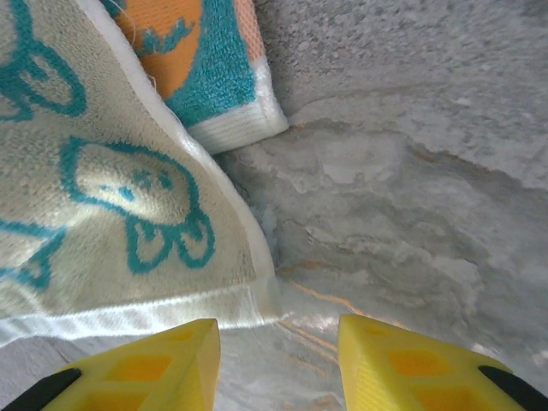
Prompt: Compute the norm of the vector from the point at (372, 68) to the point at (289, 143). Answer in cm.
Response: approx 3.3 cm

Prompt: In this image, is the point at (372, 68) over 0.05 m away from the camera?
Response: yes

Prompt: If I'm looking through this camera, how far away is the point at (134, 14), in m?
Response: Close to 0.115 m.

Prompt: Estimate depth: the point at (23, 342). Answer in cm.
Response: Close to 19.5 cm.

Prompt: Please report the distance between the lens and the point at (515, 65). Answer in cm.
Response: I'd estimate 8.2 cm.

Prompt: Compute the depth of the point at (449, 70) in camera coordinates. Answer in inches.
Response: Around 3.5 in.

